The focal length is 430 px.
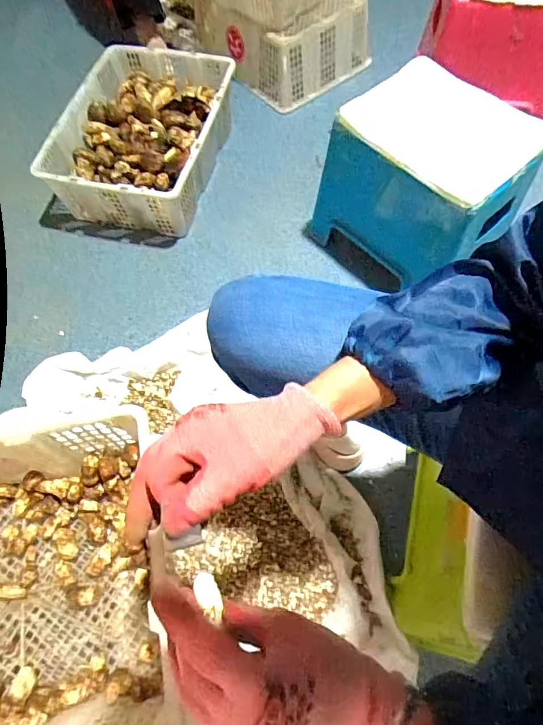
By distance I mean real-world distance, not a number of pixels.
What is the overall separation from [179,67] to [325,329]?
101.4 cm

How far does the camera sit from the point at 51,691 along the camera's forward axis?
52.3 centimetres

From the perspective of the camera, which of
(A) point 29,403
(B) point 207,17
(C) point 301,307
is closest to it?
(C) point 301,307

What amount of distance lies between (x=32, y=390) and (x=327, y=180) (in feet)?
2.440

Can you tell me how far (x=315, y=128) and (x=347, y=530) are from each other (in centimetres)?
100.8

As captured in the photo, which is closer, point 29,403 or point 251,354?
point 251,354

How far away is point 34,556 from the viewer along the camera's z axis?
0.606 meters

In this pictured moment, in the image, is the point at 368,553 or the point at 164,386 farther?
the point at 164,386

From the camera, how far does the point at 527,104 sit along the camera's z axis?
106.9 centimetres

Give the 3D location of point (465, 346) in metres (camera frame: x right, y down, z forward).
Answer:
(0.139, -0.012, 0.310)

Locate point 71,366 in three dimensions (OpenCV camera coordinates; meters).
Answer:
(-0.413, 0.009, 0.892)

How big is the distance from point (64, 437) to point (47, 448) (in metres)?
0.027

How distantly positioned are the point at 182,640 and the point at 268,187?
1.040 m

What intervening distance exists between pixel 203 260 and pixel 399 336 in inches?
29.83

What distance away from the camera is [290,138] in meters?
1.143

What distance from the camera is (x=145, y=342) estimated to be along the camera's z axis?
3.051 feet

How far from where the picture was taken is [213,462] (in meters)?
0.282

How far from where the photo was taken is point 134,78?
1079mm

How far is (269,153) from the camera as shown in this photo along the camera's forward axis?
1111mm

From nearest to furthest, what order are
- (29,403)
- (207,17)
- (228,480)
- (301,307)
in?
1. (228,480)
2. (301,307)
3. (29,403)
4. (207,17)

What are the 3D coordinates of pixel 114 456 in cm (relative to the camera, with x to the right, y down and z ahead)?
(-22.2, 13.3, 61.2)

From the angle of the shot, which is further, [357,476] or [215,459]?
[357,476]

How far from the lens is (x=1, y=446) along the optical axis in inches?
20.50
